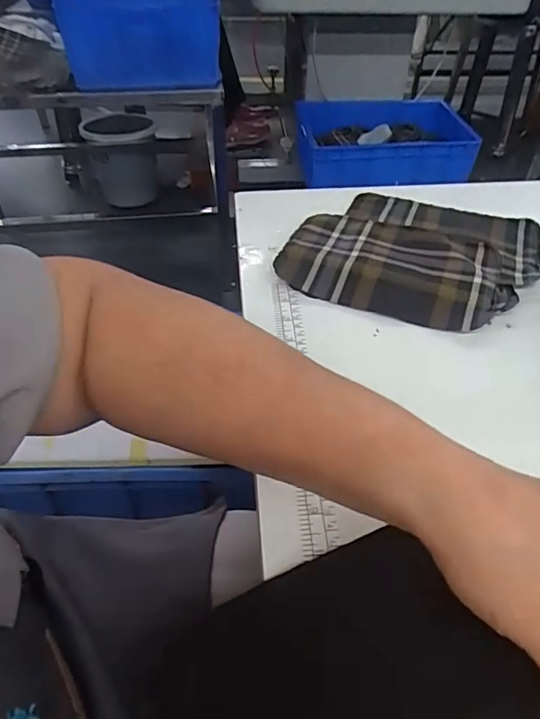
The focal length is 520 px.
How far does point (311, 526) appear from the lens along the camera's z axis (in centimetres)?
31.8

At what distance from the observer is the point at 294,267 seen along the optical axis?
48.0cm

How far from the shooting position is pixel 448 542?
202mm

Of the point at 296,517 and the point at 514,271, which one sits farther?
the point at 514,271

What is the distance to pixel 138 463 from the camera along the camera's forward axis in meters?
0.75

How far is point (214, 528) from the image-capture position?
17.26 inches

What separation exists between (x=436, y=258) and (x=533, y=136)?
233.7 centimetres

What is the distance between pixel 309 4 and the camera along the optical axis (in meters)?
1.30

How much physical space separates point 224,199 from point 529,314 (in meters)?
1.67

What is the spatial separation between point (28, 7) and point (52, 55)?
806 millimetres

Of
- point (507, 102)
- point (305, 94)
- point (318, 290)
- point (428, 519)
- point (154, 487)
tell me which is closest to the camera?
point (428, 519)

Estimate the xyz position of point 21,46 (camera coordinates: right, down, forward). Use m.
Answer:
(-0.616, -0.776, 1.282)

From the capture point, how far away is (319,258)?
47.9 centimetres

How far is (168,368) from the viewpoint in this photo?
27.7 centimetres

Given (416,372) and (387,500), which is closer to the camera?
(387,500)

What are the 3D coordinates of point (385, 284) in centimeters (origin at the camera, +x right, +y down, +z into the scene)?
(10.3, -6.7, 46.2)

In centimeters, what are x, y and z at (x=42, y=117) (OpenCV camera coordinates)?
(-91.2, -96.9, 208.0)

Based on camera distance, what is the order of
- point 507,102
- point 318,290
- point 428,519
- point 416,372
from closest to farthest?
1. point 428,519
2. point 416,372
3. point 318,290
4. point 507,102

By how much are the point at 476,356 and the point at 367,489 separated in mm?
244

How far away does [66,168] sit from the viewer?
6.631 ft

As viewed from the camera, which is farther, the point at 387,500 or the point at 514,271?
the point at 514,271

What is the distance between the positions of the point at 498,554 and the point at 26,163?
90.28 inches

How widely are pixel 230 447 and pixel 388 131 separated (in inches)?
63.80
